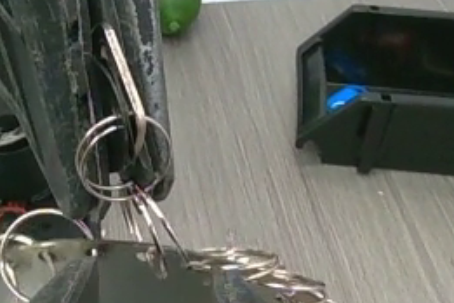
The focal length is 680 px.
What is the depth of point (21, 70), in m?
0.141
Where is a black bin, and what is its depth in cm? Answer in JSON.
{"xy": [374, 103], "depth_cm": 47.8}
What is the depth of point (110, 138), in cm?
13.2
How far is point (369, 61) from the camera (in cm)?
58.5
